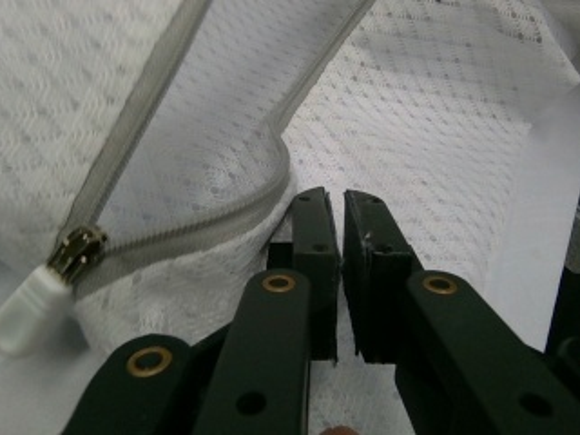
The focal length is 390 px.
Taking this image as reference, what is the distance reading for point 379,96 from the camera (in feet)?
0.517

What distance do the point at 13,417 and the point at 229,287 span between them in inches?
1.91

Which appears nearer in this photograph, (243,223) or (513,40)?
(243,223)

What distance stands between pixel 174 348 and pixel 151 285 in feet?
0.094

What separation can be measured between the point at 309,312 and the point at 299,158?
0.060 metres

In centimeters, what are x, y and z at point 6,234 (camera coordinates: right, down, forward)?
(-5.7, 0.3, 7.9)

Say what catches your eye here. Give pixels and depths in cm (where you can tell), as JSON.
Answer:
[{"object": "mesh", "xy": [417, 171]}, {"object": "metal zip slider", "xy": [77, 249], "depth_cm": 7.5}]

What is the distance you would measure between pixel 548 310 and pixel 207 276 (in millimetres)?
108

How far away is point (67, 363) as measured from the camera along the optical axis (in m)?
0.076

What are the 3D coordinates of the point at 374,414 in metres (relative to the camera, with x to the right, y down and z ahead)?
(0.020, 0.047, 0.094)

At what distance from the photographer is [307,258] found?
7.6 centimetres

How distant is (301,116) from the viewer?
12.7 centimetres

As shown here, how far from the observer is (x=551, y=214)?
14.4 centimetres

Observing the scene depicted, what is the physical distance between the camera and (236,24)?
0.497 ft

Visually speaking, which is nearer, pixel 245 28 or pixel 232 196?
pixel 232 196

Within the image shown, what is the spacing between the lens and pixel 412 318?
2.59 inches

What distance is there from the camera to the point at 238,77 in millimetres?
143
